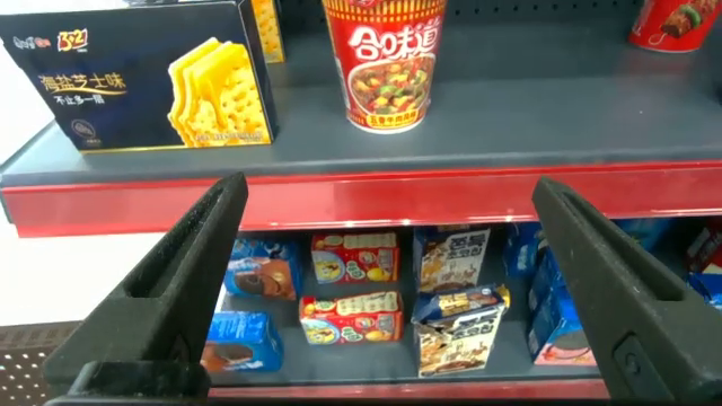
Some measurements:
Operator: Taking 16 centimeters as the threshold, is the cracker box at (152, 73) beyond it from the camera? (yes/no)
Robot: Yes
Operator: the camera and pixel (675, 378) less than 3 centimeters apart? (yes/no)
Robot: No
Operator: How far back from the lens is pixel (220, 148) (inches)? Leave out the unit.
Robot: 11
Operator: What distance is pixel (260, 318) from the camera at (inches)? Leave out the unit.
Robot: 21
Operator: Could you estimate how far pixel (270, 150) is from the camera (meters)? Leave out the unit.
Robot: 0.29
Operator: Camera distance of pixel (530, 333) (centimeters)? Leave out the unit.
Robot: 56
